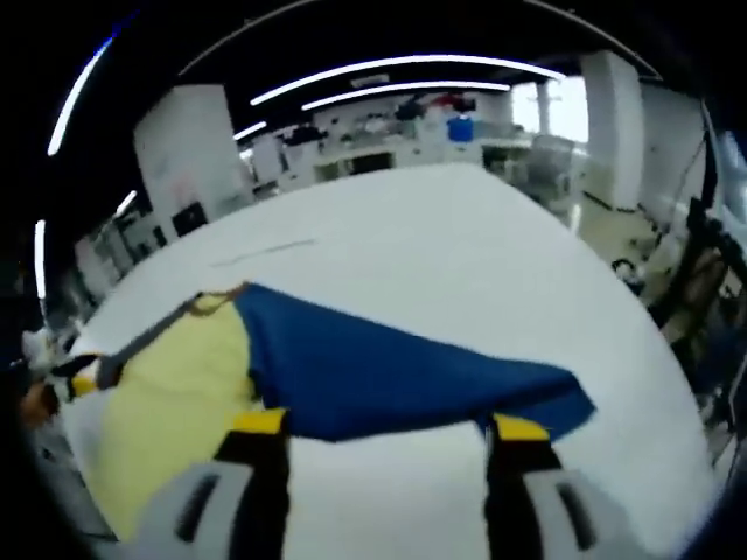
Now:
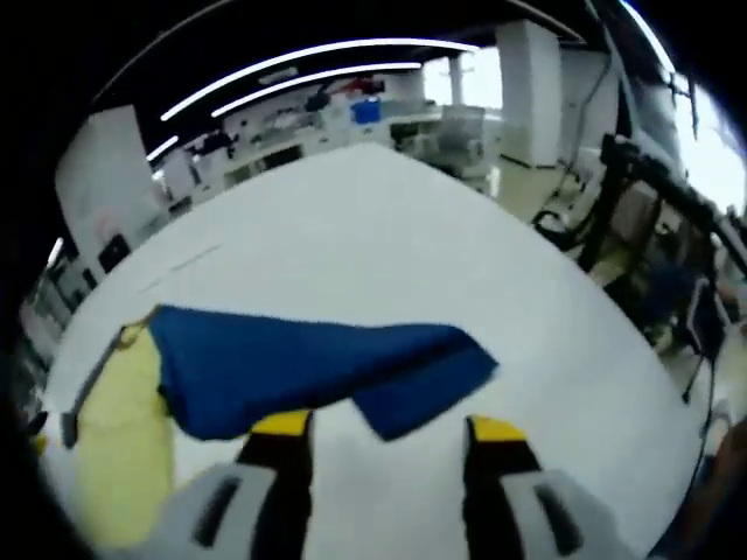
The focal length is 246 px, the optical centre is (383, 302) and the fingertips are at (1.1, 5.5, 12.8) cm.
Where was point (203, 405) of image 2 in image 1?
[302, 400]
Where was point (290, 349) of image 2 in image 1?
[412, 364]
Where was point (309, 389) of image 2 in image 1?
[432, 409]
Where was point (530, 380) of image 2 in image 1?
[614, 428]
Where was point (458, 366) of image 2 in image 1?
[562, 407]
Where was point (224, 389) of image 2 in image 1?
[333, 389]
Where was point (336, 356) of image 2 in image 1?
[465, 382]
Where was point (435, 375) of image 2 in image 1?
[547, 412]
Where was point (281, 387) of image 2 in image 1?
[397, 403]
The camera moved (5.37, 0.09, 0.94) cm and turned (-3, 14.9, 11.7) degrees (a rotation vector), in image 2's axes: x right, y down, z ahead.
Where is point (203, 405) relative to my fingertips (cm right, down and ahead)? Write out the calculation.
Match in image 1: (302, 400)
Lens distortion: too large to triangulate
Estimated depth ≈ 14.5 cm
Right of the camera ≈ -14.4 cm
Down from the camera ≈ 8.3 cm
From the fingertips = (right, down, depth) - fingertips = (-14.4, 8.3, 14.5) - (1.1, 5.5, 12.8) = (-15.5, 2.8, 1.7) cm
Between the fingers? no
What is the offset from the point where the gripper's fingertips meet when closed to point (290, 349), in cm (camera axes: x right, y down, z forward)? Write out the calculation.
Match in image 1: (412, 364)
Lens distortion: too large to triangulate
Estimated depth ≈ 17.5 cm
Right of the camera ≈ -7.1 cm
Down from the camera ≈ 3.6 cm
From the fingertips = (right, down, depth) - fingertips = (-7.1, 3.6, 17.5) - (1.1, 5.5, 12.8) = (-8.2, -1.9, 4.7) cm
Between the fingers? no
